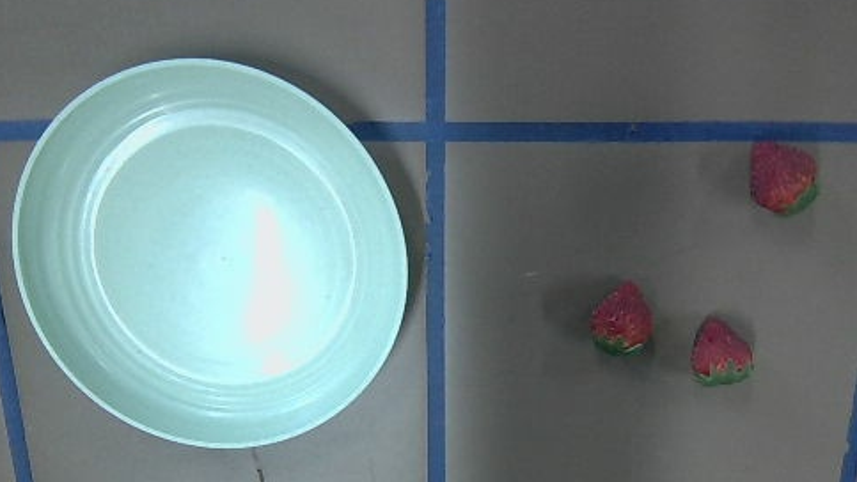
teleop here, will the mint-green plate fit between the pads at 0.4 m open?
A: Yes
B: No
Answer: A
